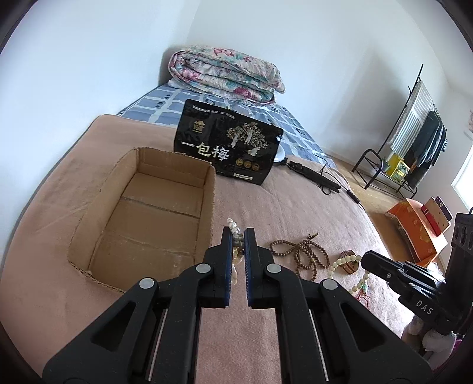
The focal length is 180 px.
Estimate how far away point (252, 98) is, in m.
1.08
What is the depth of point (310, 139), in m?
1.02
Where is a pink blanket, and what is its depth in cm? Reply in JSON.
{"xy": [237, 330], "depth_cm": 19.3}
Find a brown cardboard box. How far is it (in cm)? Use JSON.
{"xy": [147, 223], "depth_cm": 27.0}
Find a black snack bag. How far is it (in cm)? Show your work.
Position in the image: (240, 146)
Endpoints: (178, 126), (274, 158)
Apparent size = √((274 - 178)² + (158 - 126)²) = 101 px
Actual size ≈ 23.2 cm
Distance from the camera = focal length × actual size / apparent size = 180 × 23.2 / 101 = 41.3 cm
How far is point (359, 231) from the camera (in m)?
0.46
